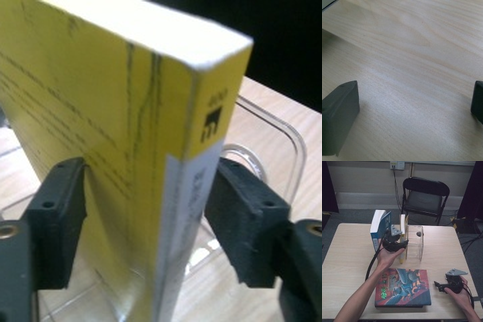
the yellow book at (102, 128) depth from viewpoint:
0.079 metres
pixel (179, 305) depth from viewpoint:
0.236 metres
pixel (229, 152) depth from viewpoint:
0.207 metres
